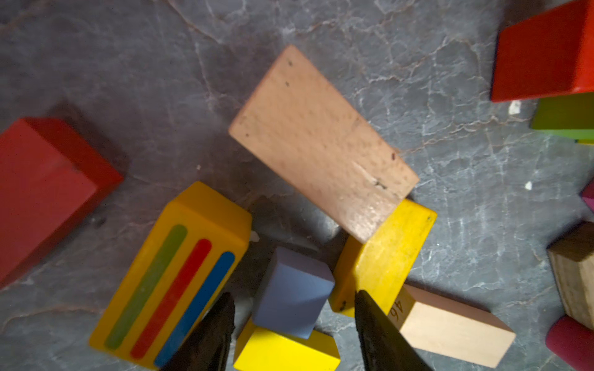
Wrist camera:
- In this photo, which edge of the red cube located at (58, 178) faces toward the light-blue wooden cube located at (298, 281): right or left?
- Right.
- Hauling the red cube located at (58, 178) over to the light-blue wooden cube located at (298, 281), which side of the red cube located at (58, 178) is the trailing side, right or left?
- Left.
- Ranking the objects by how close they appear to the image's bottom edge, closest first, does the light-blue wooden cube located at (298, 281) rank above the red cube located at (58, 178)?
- Yes.
